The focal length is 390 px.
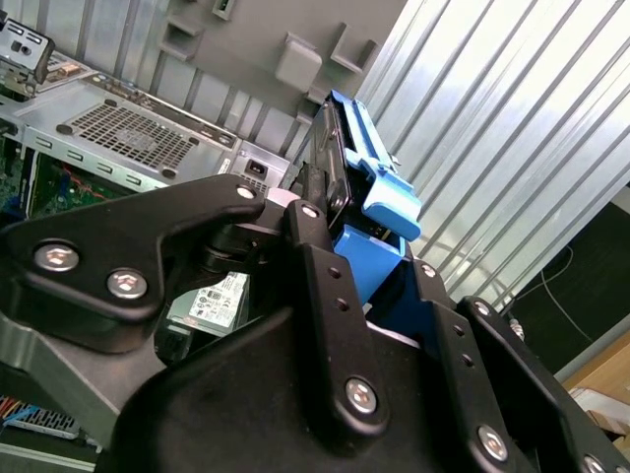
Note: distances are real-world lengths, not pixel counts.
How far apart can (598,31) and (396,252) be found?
0.45 meters

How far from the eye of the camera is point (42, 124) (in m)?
0.29

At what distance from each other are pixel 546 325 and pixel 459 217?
1254 mm

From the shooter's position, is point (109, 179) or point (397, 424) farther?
point (109, 179)

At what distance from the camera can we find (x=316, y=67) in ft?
0.94

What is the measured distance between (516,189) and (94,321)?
0.53 m

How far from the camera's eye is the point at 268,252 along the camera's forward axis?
11.1cm

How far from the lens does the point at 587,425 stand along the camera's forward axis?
8.9cm

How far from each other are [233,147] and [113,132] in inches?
5.00

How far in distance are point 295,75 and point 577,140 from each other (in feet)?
1.24

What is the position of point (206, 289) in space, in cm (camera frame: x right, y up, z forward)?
(-10.4, -5.3, 37.5)

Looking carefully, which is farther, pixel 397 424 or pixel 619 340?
pixel 619 340

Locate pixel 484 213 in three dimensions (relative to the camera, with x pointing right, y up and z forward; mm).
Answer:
(227, 28, 516)

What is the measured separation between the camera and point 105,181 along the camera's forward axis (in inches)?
12.31

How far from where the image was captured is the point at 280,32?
1.298 ft

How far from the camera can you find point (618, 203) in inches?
38.61

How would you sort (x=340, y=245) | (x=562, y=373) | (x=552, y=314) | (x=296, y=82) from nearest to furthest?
(x=340, y=245) → (x=296, y=82) → (x=562, y=373) → (x=552, y=314)

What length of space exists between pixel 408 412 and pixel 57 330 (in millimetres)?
65

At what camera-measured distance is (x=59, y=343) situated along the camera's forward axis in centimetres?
6.4

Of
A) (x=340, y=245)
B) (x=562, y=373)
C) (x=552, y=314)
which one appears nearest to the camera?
(x=340, y=245)

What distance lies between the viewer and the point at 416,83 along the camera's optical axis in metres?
0.43

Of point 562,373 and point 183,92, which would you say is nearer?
point 183,92

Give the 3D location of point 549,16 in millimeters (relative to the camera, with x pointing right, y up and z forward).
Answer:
(245, 226, 400)
